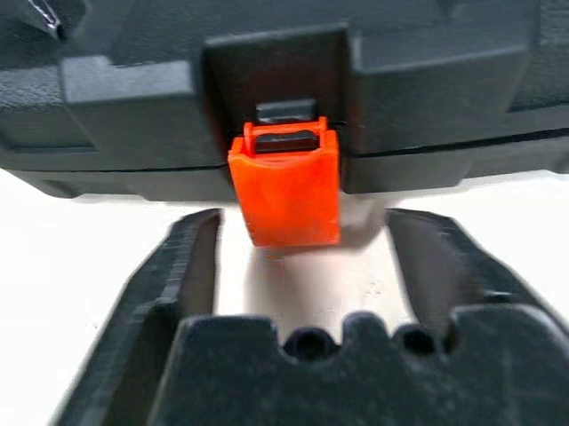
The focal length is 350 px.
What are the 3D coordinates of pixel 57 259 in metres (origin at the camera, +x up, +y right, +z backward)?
(-0.017, -0.081, -0.125)

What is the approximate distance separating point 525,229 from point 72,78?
14.0 cm

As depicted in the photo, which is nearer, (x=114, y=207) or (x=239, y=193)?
(x=239, y=193)

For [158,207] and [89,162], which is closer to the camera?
[89,162]

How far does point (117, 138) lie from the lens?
0.096m

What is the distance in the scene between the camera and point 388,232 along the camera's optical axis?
112 mm

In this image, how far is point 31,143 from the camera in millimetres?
105

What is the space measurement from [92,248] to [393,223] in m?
0.105

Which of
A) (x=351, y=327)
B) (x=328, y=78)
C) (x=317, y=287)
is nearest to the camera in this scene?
(x=351, y=327)

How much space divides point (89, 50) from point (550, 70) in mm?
110

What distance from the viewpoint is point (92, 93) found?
8.6cm

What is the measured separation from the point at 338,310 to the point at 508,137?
0.069 meters

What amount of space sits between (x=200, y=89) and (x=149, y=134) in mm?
21

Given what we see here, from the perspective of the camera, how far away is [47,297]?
4.65 inches

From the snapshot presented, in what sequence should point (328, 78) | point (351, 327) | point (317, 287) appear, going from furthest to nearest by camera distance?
point (317, 287) → point (328, 78) → point (351, 327)

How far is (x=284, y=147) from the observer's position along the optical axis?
95 millimetres

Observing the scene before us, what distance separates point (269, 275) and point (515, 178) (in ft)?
0.300

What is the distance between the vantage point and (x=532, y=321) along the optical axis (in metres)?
0.057

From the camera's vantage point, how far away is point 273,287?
0.117m

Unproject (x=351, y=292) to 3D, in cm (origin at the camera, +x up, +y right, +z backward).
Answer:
(-2.6, 2.2, -11.2)

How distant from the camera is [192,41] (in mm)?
84

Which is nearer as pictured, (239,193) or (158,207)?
(239,193)

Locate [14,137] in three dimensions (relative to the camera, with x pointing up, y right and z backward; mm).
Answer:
(23, -80, -103)
